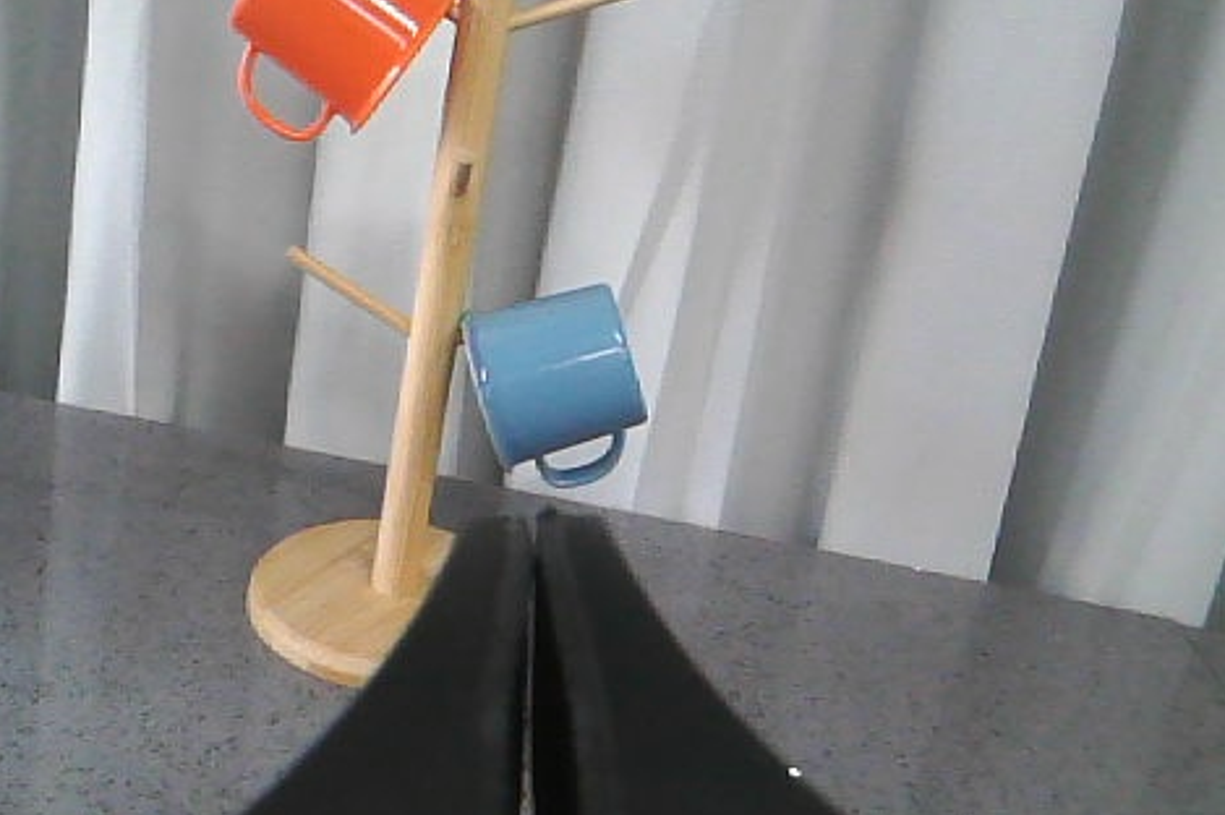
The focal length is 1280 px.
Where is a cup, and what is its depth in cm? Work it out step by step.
Position in the image: (549, 361)
Edge pixels: (482, 411), (633, 369)
Size in pixels = sqrt((633 - 482)^2 + (411 - 369)^2) = 157 px
Real size: about 6.7 cm
Depth = focal length * real size / size in pixels = 1280 * 6.7 / 157 = 54.6 cm
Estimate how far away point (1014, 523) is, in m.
0.73
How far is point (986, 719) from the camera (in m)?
0.60
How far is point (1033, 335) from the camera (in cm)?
67.4
